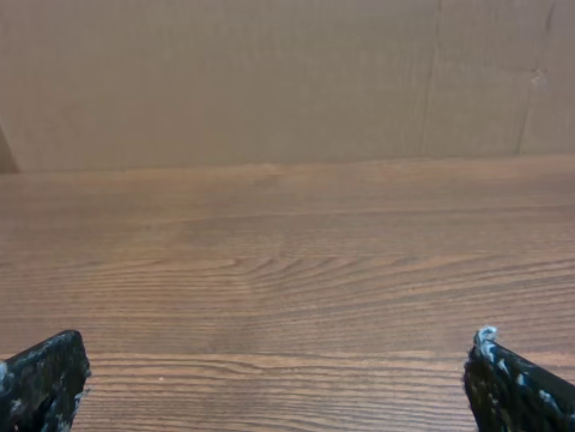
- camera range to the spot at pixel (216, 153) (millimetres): 624
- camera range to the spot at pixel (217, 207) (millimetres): 510
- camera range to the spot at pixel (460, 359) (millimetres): 287
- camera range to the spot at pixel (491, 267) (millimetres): 374
